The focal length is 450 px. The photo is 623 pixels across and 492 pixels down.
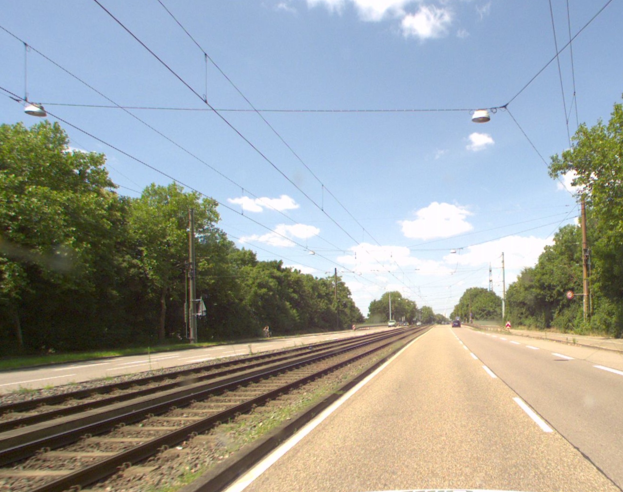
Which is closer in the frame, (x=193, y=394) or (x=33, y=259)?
(x=193, y=394)

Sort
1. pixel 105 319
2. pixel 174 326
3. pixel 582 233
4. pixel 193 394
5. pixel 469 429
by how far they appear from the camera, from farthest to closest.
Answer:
pixel 174 326 > pixel 105 319 > pixel 582 233 > pixel 193 394 > pixel 469 429

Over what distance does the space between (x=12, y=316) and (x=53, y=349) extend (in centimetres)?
622

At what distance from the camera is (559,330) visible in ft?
126

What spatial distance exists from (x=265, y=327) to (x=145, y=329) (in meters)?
18.7

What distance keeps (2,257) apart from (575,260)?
148 ft

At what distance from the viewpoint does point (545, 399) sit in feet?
24.1

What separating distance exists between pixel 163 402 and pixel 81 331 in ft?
105

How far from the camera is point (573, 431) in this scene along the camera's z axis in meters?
5.11

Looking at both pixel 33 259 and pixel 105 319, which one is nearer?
pixel 33 259

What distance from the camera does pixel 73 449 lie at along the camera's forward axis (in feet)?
21.4

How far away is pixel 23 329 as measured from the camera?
3715 centimetres

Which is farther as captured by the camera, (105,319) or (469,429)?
(105,319)

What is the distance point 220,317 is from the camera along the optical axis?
54242mm

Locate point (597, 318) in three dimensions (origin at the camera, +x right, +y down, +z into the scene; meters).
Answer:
(21.54, 5.09, 30.07)

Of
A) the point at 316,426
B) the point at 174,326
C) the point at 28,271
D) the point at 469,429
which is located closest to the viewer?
the point at 469,429

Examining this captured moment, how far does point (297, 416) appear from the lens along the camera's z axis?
6.74m

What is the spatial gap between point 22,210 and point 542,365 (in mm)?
29656

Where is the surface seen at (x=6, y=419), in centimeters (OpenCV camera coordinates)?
(-520, 312, 937)

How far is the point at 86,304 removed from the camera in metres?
37.9

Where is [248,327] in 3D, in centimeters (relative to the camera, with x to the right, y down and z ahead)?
(-703, 990, 5823)

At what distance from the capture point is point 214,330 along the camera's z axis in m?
53.0

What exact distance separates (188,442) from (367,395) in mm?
3934
